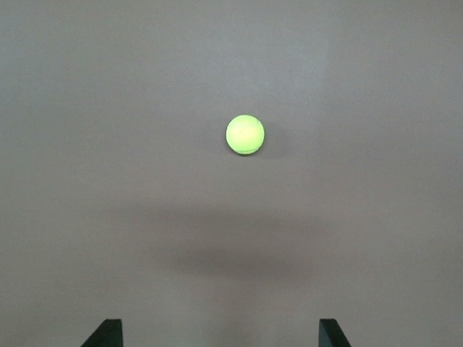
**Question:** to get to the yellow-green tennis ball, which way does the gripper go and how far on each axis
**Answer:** Right by 13 mm / up by 140 mm / forward by 406 mm

